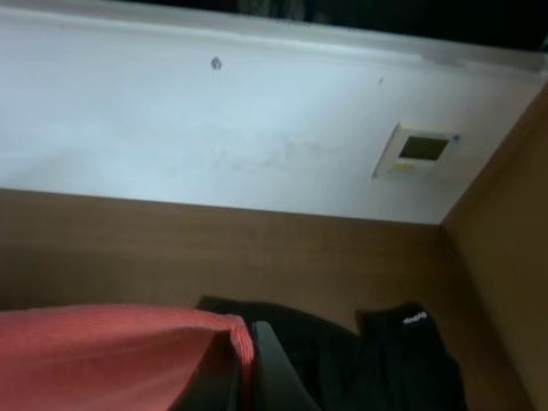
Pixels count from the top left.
> Which is the more faraway one, the surface at (258, 341) or the surface at (288, 184)?
the surface at (288, 184)
> Judging by depth only, is the surface at (430, 228) nearer to the viewer than the surface at (312, 39)?
no
> Of the surface at (462, 175) and the surface at (292, 70), which is a longer way from the camera?
the surface at (462, 175)
> The surface at (256, 182) closer than 0.3 m to the lens?
no
